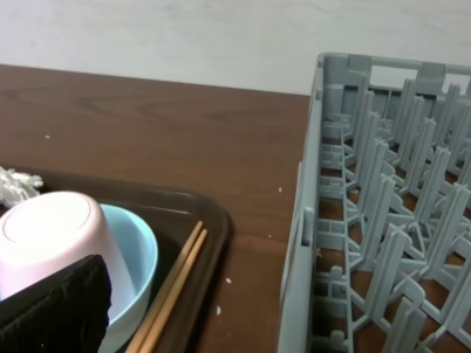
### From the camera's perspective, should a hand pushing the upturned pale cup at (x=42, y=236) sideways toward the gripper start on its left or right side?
left

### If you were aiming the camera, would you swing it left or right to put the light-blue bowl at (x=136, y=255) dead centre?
left

